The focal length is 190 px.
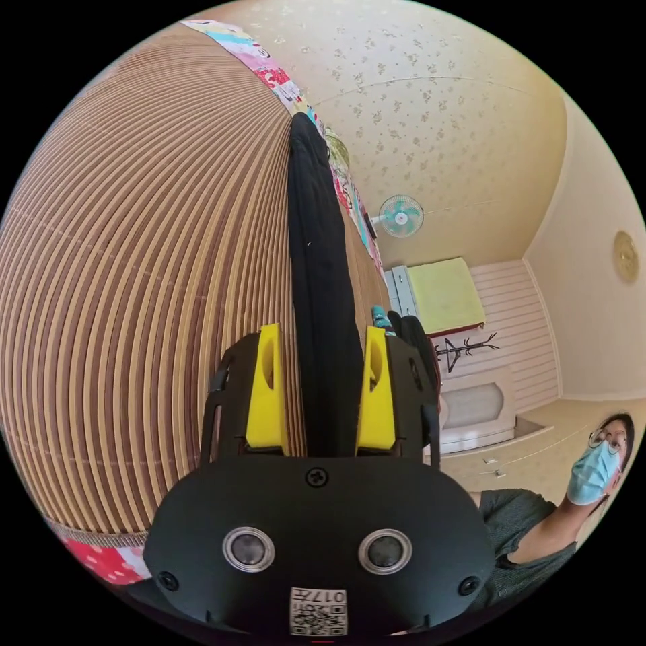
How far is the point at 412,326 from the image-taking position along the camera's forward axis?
76.9 cm
